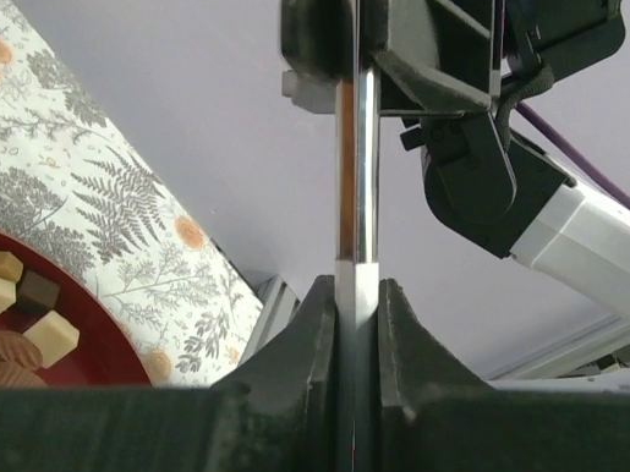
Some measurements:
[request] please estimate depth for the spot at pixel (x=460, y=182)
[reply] 10.0 in
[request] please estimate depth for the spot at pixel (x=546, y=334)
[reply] 27.7 in
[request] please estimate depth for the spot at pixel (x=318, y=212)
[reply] 26.1 in
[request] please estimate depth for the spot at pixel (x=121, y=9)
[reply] 23.0 in
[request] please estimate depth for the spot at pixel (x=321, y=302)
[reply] 4.8 in
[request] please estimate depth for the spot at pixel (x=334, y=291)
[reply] 5.1 in
